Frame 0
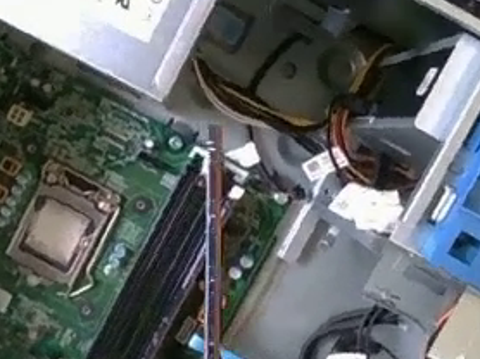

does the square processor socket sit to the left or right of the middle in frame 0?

left

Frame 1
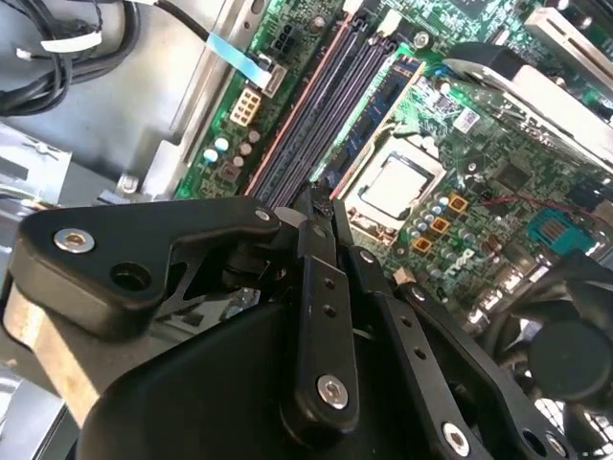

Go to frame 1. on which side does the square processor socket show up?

right

